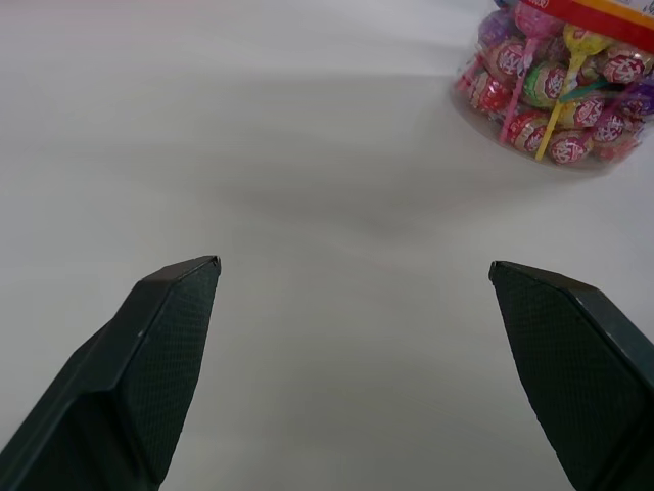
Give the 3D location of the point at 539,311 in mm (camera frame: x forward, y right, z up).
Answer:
(81, 43, -13)

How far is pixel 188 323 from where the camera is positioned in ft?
0.263

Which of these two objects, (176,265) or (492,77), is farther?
(492,77)

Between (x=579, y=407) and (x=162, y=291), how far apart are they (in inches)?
2.92

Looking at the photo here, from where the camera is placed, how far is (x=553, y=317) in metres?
0.076

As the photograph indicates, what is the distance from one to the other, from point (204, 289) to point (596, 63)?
23.7 cm

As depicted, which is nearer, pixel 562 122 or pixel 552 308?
pixel 552 308

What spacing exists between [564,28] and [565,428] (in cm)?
22.7

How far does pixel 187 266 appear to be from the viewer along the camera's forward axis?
0.086 m

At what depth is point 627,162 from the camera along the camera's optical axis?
29.7 centimetres

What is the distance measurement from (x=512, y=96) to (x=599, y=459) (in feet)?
0.785

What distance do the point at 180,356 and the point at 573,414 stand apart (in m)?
0.071

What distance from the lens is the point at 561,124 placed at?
24.3 cm

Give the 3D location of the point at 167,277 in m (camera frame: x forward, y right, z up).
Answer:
(0.077, -0.030, -0.006)

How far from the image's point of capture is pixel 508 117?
0.850 ft

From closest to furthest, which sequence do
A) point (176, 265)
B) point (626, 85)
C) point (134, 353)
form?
point (134, 353) → point (176, 265) → point (626, 85)

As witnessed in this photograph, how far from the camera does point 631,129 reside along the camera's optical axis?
23.2 centimetres

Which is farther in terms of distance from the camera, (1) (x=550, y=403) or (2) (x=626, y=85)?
(2) (x=626, y=85)

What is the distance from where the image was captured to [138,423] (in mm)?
61

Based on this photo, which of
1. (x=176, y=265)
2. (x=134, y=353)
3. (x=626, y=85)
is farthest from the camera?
(x=626, y=85)

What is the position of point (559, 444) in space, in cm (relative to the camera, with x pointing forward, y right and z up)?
(7.2, 4.2, -3.6)

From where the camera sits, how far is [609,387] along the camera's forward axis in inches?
2.42
